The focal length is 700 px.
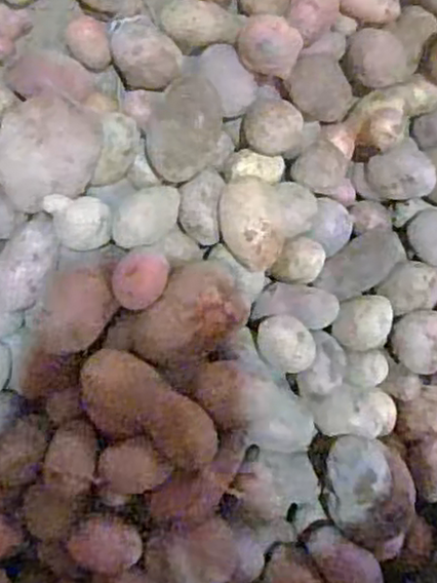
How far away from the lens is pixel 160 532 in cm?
47.2

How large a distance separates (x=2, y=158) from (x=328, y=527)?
33.0cm

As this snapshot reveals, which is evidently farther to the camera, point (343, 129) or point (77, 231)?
point (343, 129)

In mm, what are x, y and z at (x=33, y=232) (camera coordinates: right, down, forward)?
(-116, -39, 439)

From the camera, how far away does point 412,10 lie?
481 mm

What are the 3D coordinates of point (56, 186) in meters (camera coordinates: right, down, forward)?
(-0.098, -0.065, 0.420)

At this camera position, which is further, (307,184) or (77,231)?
(307,184)

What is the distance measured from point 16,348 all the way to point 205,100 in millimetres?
207

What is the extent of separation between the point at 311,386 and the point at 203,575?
13.4cm

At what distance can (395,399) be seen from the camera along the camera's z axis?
0.522 metres

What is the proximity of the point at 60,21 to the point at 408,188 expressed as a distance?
26.5 cm

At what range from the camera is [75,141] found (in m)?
0.414

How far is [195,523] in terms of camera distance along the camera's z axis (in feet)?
1.523

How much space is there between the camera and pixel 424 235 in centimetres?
49.6

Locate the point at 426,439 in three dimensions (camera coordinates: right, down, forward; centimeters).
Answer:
(14.8, 10.2, 52.4)

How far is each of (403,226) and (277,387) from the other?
0.519ft

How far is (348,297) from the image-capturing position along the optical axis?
48.7 cm

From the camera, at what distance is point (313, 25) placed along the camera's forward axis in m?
0.445

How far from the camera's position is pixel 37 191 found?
1.380ft

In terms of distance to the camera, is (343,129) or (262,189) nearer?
(262,189)

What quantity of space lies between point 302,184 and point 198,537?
0.769 ft
